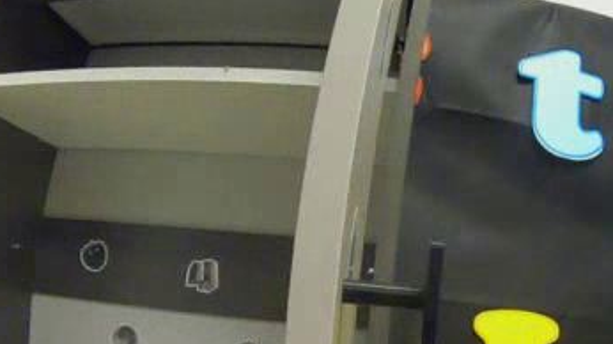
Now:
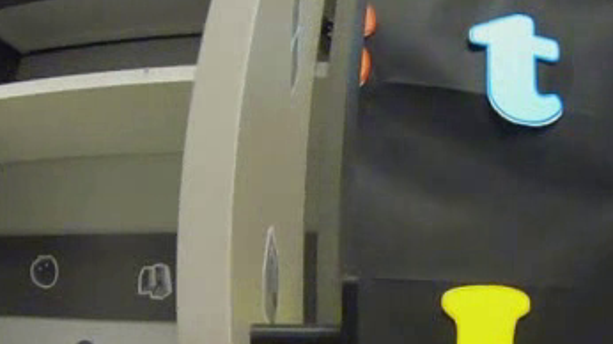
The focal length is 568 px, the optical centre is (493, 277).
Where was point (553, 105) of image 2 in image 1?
[595, 141]
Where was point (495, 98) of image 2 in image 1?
[539, 130]
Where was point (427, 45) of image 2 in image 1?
[478, 74]
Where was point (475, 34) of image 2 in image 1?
[524, 67]
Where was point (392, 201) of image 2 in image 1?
[434, 221]
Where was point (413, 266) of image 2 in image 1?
[450, 287]
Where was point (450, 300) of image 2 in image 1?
[483, 323]
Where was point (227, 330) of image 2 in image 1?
[338, 274]
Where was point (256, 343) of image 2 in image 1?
[348, 297]
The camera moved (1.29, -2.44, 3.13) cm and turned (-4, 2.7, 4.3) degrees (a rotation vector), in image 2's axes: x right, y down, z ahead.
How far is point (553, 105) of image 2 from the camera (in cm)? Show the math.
Same point in image 1: (595, 141)
Lens distortion: too large to triangulate
Depth ≈ 112.3 cm
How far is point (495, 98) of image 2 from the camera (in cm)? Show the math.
Same point in image 1: (539, 130)
Lens distortion: too large to triangulate
Depth ≈ 108.6 cm
